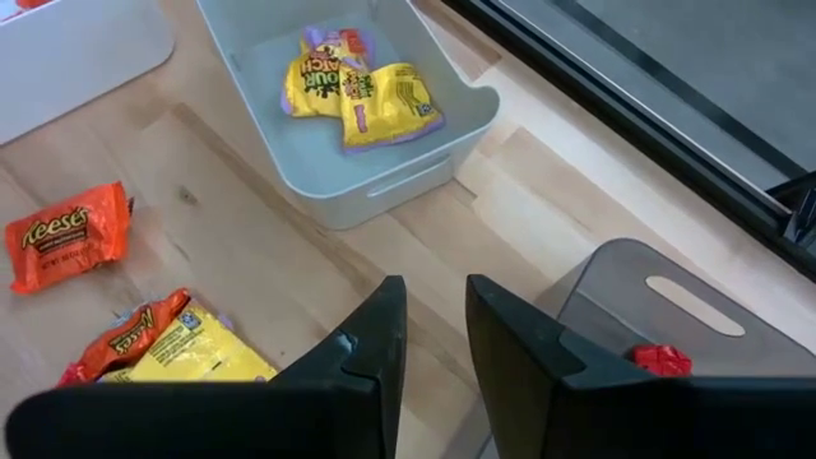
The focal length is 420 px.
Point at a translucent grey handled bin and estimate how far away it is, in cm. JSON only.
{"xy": [352, 198], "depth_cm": 23.9}
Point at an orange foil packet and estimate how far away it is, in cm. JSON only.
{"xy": [69, 237], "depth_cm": 26.4}
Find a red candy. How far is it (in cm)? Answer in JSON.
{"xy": [658, 358], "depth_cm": 26.7}
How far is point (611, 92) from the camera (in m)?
0.336
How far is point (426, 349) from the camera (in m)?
0.276
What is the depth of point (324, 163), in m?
0.311
